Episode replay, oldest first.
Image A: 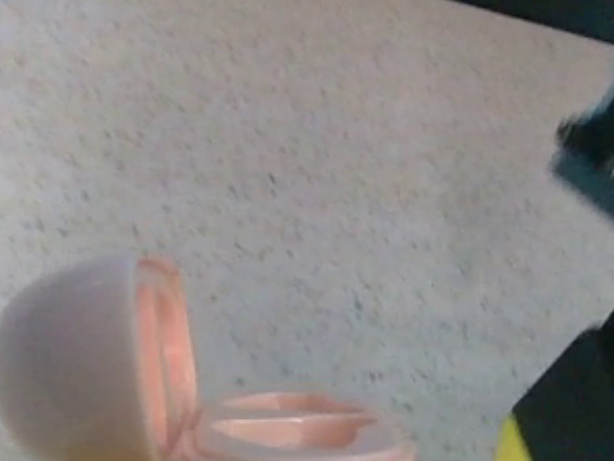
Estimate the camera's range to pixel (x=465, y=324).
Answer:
38.6 cm
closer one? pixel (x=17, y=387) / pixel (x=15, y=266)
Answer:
pixel (x=17, y=387)
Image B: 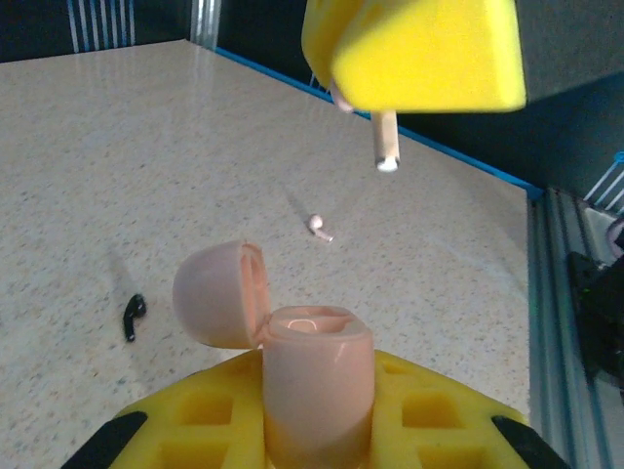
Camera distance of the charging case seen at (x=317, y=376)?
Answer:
5.9 cm
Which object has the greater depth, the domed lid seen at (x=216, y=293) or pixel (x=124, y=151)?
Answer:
pixel (x=124, y=151)
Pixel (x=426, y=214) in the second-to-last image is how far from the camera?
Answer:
44.0 cm
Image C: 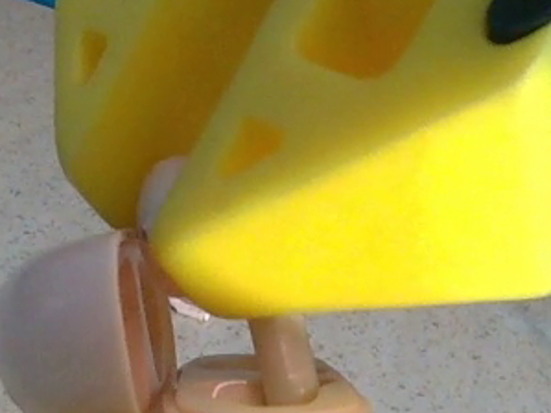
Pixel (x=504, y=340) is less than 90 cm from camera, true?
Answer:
yes
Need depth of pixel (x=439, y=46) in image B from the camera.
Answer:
7.3 cm
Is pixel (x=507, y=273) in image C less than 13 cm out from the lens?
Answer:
yes
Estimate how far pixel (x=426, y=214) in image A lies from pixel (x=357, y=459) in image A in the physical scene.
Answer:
38.5 cm
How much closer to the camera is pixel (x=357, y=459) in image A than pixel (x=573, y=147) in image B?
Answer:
54.7 cm
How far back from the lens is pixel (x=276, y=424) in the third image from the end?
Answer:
7.2 cm
